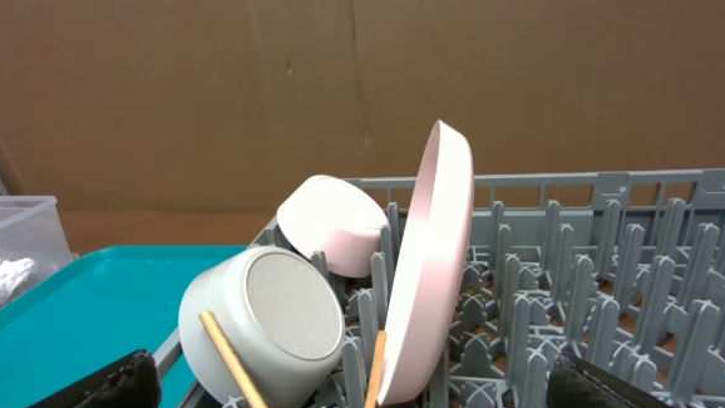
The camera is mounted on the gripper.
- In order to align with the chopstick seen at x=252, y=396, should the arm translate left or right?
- left
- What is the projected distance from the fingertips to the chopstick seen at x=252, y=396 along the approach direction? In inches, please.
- 3.3 in
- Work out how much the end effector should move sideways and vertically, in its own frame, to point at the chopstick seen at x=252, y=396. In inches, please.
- 2.1 in left; 3.9 in down
